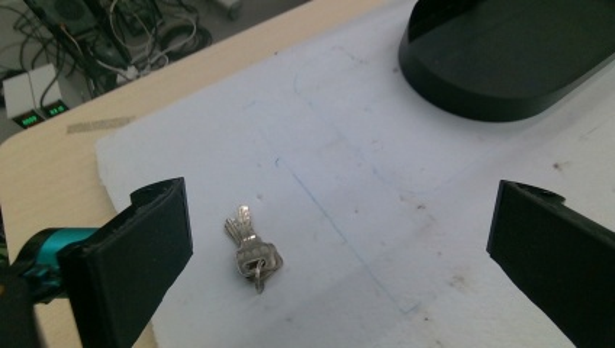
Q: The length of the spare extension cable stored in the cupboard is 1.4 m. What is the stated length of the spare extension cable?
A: The stated length of the spare extension cable is 1.4 m.
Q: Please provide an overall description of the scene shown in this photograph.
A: A small bunch of silver keys lies on a smudged white surface that covers part of a light wooden table. Dark gripper jaws appear at the left and right, and a black object with a rounded end stands at the upper right. Cables and electronic equipment are visible beyond the table at the upper left.
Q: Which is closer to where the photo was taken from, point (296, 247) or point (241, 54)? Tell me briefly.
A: Point (296, 247).
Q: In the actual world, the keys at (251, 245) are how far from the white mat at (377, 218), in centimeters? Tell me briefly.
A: Around 9.1 cm, point to point.
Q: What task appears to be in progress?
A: Possibly picking up the keys
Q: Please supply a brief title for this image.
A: Gripper Above a Bunch of Keys
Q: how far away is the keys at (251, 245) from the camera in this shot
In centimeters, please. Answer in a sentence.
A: It's 21.3 cm away.
